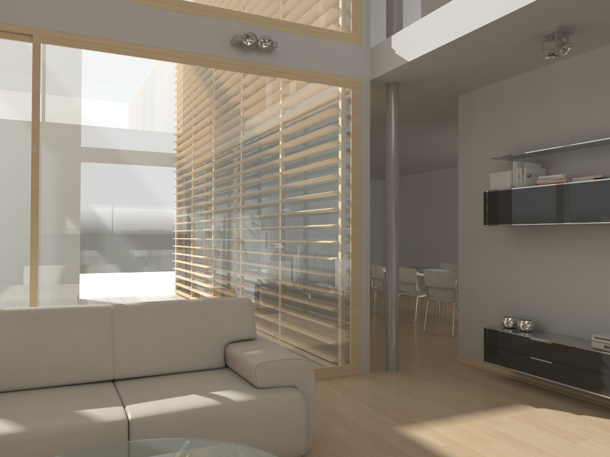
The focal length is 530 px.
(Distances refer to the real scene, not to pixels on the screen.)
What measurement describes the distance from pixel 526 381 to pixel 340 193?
2296 mm

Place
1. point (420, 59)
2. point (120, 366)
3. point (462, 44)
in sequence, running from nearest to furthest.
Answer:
point (120, 366), point (462, 44), point (420, 59)

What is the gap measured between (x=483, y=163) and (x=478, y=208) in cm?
44

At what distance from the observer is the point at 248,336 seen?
3.39 metres

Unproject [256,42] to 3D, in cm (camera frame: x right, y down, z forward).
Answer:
(-39, -150, 426)

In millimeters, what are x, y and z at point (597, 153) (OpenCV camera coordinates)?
(2231, -575, 4033)

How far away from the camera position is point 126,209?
393cm

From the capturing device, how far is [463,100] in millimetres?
5348

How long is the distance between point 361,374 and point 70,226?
2.76m

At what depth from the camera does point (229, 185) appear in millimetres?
4283

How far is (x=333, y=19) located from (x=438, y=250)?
7.51 meters

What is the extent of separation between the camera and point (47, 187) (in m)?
3.70

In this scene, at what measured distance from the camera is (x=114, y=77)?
154 inches

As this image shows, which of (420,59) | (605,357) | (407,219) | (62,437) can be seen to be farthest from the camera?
(407,219)

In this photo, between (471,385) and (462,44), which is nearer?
(462,44)

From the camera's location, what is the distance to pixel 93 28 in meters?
3.84

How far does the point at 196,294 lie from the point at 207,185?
0.86 m

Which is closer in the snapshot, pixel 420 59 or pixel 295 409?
pixel 295 409

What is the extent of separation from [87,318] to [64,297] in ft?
2.76

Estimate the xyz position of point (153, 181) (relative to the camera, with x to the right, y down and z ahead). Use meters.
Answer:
(-1.15, -0.36, 4.02)

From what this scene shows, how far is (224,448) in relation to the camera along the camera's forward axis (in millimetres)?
2194

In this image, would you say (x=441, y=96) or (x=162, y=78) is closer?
(x=162, y=78)

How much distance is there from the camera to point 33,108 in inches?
144
